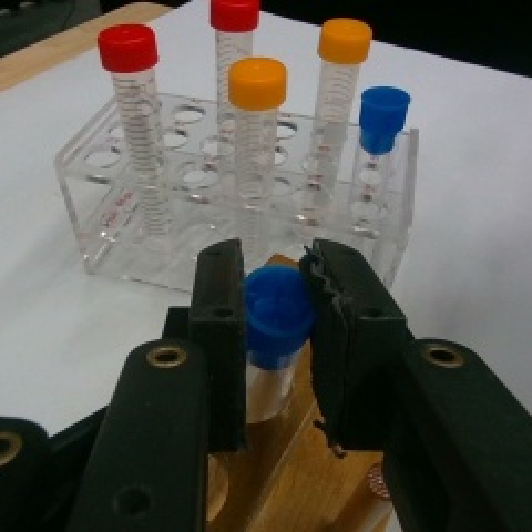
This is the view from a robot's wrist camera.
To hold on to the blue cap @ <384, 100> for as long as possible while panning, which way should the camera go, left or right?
right
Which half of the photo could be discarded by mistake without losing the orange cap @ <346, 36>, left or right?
left
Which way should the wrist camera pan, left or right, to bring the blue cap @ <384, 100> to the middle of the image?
right
